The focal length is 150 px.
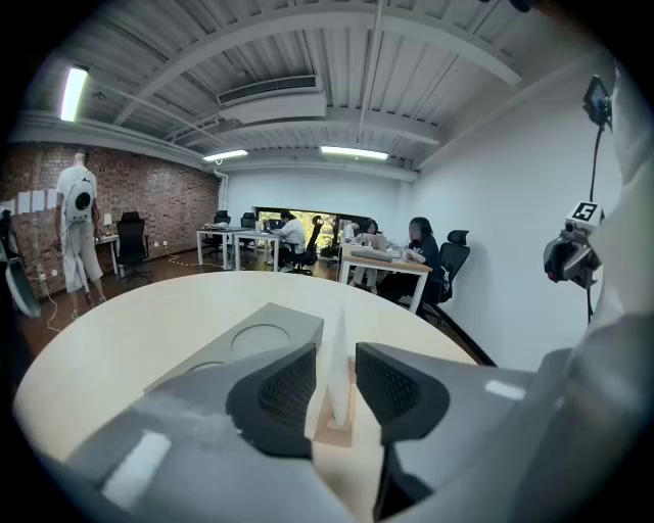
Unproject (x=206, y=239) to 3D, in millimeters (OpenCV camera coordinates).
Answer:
(-2928, -591, 3053)

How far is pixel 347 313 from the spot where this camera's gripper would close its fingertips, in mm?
312

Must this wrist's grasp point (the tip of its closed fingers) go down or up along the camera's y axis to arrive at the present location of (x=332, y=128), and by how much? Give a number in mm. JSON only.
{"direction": "up", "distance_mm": 2569}

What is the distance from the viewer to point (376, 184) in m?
3.465

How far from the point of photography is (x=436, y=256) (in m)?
1.315

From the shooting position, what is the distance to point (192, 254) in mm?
3036

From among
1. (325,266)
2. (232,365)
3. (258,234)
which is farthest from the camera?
(325,266)

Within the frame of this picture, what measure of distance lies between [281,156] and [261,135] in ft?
2.141

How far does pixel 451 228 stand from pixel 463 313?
1.105m

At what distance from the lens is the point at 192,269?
229.7 cm

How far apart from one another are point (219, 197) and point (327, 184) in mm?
3336

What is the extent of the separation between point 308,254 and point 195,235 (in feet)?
11.666

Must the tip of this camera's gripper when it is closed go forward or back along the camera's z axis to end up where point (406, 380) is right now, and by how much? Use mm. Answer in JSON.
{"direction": "back", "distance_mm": 50}

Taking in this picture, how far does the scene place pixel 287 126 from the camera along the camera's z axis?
194.9cm

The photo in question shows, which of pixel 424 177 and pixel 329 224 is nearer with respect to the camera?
pixel 424 177

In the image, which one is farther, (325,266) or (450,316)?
(325,266)

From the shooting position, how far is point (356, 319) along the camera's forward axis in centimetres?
38.5

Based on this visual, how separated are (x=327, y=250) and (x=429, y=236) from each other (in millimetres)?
2939

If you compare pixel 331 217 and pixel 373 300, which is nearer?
pixel 373 300

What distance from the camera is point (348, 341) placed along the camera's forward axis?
0.301m

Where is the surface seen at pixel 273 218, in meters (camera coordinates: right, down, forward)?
(-1.615, -1.307, 4.088)

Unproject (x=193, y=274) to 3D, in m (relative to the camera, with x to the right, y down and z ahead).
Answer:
(-2.324, 0.166, 2.108)

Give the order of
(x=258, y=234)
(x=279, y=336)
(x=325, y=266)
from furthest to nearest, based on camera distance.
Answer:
(x=325, y=266)
(x=258, y=234)
(x=279, y=336)

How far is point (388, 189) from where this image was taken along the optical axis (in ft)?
11.351

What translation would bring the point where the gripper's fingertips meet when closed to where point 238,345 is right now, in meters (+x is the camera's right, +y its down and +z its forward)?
(-0.130, 0.055, 0.063)

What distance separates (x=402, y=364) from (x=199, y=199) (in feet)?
16.901

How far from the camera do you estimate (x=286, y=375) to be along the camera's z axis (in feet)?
0.234
